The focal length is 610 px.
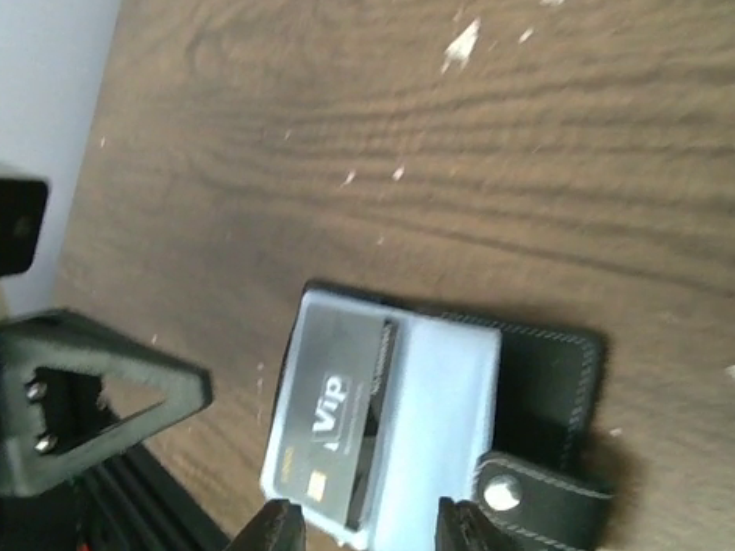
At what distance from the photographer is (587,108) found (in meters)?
0.207

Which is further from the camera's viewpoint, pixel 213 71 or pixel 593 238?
pixel 213 71

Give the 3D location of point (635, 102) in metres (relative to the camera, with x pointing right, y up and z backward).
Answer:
(0.084, 0.054, -0.195)

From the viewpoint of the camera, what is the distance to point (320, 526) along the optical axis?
0.246 m

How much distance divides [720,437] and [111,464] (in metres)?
0.406

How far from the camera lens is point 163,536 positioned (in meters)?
0.366

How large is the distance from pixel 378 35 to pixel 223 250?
0.510 ft

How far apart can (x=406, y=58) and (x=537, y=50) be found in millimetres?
72

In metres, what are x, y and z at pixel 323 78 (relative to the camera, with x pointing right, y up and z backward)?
(-0.023, 0.103, -0.328)

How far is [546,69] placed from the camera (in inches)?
8.78

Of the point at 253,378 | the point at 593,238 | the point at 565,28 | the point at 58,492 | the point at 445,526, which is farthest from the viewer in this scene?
the point at 58,492

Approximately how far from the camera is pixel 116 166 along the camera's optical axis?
549 millimetres

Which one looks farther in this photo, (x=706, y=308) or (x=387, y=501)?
(x=387, y=501)

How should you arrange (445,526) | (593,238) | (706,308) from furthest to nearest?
1. (593,238)
2. (706,308)
3. (445,526)

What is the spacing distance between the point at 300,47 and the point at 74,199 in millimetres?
384

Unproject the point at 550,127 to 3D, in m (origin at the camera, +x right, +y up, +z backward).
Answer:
(0.064, 0.052, -0.217)

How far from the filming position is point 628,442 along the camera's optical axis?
0.573ft

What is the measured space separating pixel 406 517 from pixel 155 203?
341 millimetres

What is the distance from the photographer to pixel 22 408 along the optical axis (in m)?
0.225

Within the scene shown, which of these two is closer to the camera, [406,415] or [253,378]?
[406,415]

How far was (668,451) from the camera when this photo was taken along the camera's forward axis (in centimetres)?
16.6

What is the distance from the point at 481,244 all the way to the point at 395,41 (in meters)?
0.118

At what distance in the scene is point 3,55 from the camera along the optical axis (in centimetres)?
62.5
